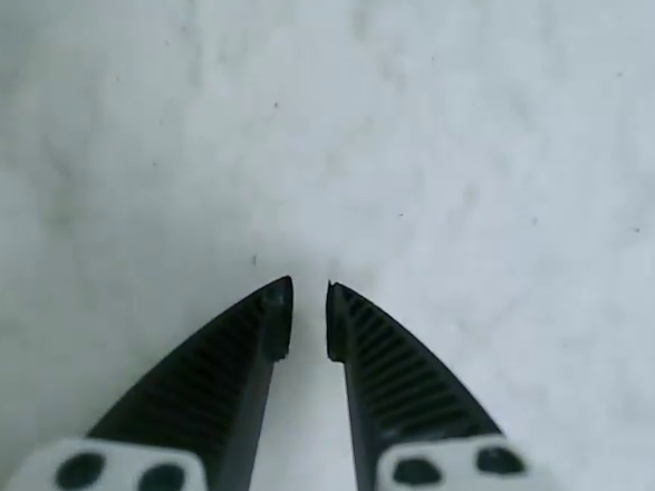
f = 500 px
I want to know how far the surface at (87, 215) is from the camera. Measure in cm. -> About 14.7 cm
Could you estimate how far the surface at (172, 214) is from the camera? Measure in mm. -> About 147 mm
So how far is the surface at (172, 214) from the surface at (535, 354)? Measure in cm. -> About 11.4 cm
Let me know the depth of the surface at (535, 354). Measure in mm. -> About 147 mm
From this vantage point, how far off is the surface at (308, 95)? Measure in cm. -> About 14.8 cm
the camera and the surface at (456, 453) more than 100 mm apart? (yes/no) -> No
